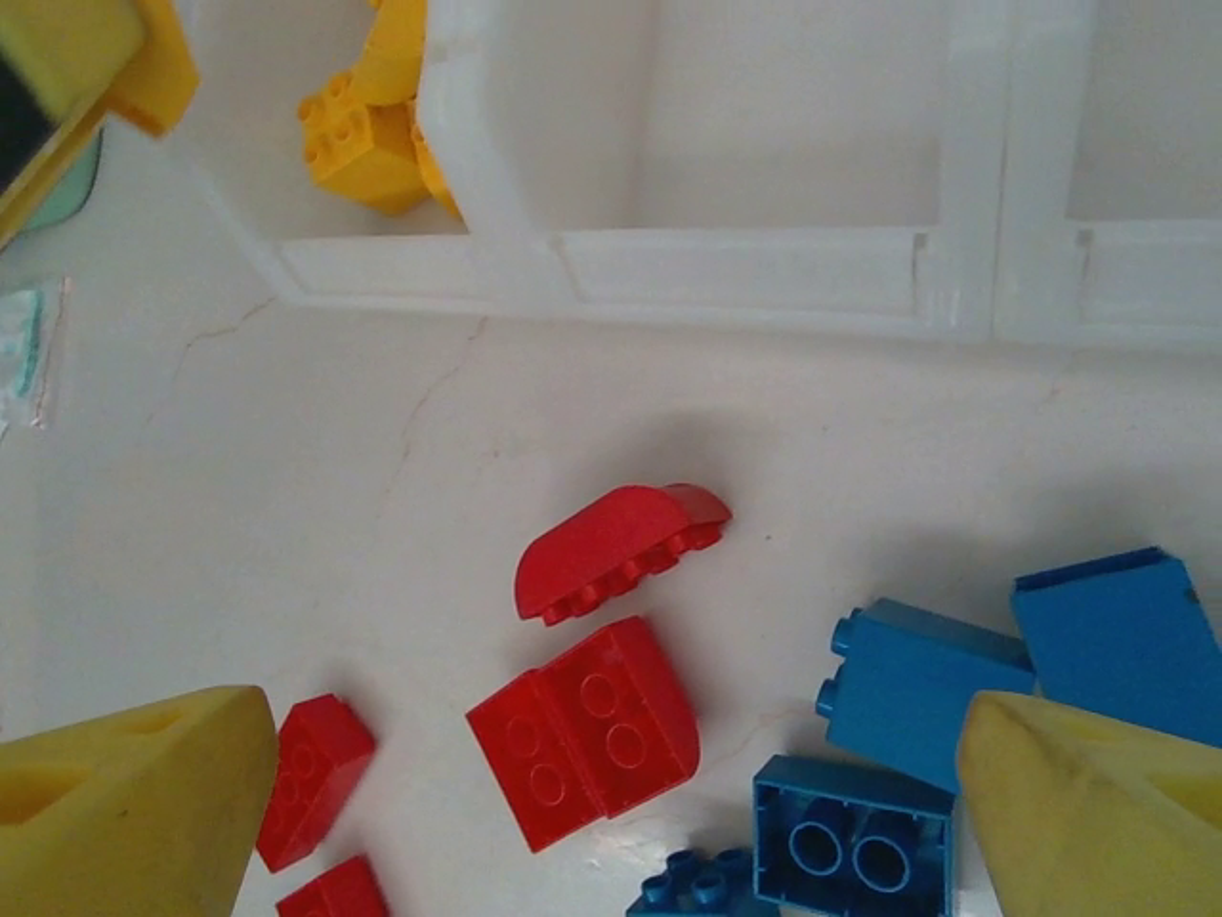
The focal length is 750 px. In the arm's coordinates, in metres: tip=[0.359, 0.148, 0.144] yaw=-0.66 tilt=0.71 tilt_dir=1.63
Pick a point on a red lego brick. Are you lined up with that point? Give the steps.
Red lego brick: at (329, 746)
Going straight down, the gripper lands at: (847, 600)
Gap right in the picture ≈ -0.186 m
Gap up in the picture ≈ -0.067 m
Picture right, in the arm's axes = (cos(yaw), sin(yaw)) = (cos(-0.66), sin(-0.66)) = (0.790, -0.613)
Picture up, in the arm's axes = (-sin(yaw), cos(yaw)) = (0.613, 0.790)
Move = gap right * picture right + gap up * picture up = -0.186 * (0.790, -0.613) + (-0.067) * (0.613, 0.790) = (-0.188, 0.061) m
New position = tip + move = (0.359, 0.148) + (-0.188, 0.061) = (0.171, 0.209) m
Distance to move = sqrt((-0.188)^2 + 0.061^2) = 0.198 m
Lined up (within 0.02 m)? 0.198 >= 0.02, so no
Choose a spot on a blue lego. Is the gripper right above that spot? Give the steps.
Blue lego: at (854, 841)
Going straight down, the gripper lands at: (847, 600)
Gap right in the picture ≈ 0.006 m
Gap up in the picture ≈ -0.056 m
Picture right, in the arm's axes = (cos(yaw), sin(yaw)) = (cos(-0.66), sin(-0.66)) = (0.790, -0.613)
Picture up, in the arm's axes = (-sin(yaw), cos(yaw)) = (0.613, 0.790)
Move = gap right * picture right + gap up * picture up = 0.006 * (0.790, -0.613) + (-0.056) * (0.613, 0.790) = (-0.030, -0.048) m
New position = tip + move = (0.359, 0.148) + (-0.030, -0.048) = (0.329, 0.100) m
Distance to move = sqrt((-0.030)^2 + (-0.048)^2) = 0.057 m
Lined up (within 0.02 m)? 0.057 >= 0.02, so no
